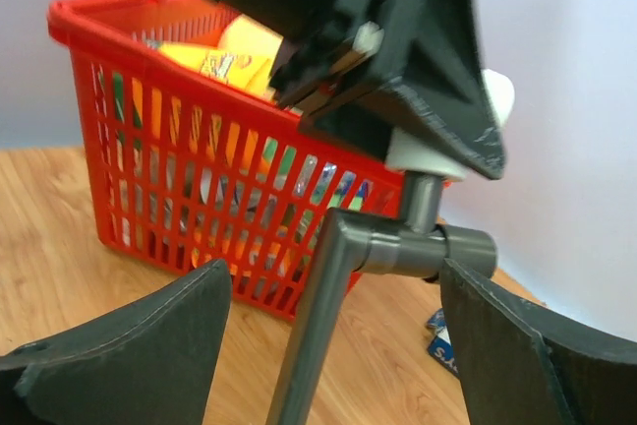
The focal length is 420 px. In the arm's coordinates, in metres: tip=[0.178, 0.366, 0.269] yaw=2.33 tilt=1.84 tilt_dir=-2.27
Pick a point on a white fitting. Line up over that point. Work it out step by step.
White fitting: pixel (411, 156)
Spot straight below the gripper: (268, 390)
Offset right in the image ≈ 0.029 m
Offset up in the image ≈ 0.055 m
Image right, in the arm's axes = (cos(yaw), sin(yaw)) = (cos(2.33), sin(2.33)) = (-0.688, 0.725)
Image up, in the arm's axes = (-sin(yaw), cos(yaw)) = (-0.725, -0.688)
Move = offset right × image right + offset up × image up = 0.029 × (-0.688, 0.725) + 0.055 × (-0.725, -0.688) = (-0.060, -0.017) m
Goal = tip + move = (0.178, 0.366) + (-0.060, -0.017) = (0.118, 0.349) m
Length of the move = √((-0.060)² + (-0.017)²) = 0.062 m
Lined up before moving (within 0.02 m)? 0.062 ≥ 0.02, so no
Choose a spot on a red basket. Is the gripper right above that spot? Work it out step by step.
Red basket: pixel (260, 212)
Spot straight below the gripper: (268, 390)
Offset right in the image ≈ -0.026 m
Offset up in the image ≈ 0.189 m
Image right, in the arm's axes = (cos(yaw), sin(yaw)) = (cos(2.33), sin(2.33)) = (-0.688, 0.725)
Image up, in the arm's axes = (-sin(yaw), cos(yaw)) = (-0.725, -0.688)
Move = offset right × image right + offset up × image up = -0.026 × (-0.688, 0.725) + 0.189 × (-0.725, -0.688) = (-0.119, -0.149) m
Goal = tip + move = (0.178, 0.366) + (-0.119, -0.149) = (0.059, 0.217) m
Length of the move = √((-0.119)² + (-0.149)²) = 0.191 m
Lined up (within 0.02 m)? 0.191 ≥ 0.02, so no
